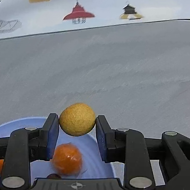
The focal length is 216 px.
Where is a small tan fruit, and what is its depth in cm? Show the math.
Position in the image: (77, 119)
Edge pixels: (70, 105), (85, 134)
Apparent size = √((85 − 70)² + (134 − 105)²) = 33 px
Physical size ≈ 2.1 cm
Distance = focal length × physical size ÷ apparent size = 216 × 2.1 ÷ 33 = 13.7 cm
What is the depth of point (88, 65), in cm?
40.6
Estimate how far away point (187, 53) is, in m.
0.407
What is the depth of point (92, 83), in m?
0.371
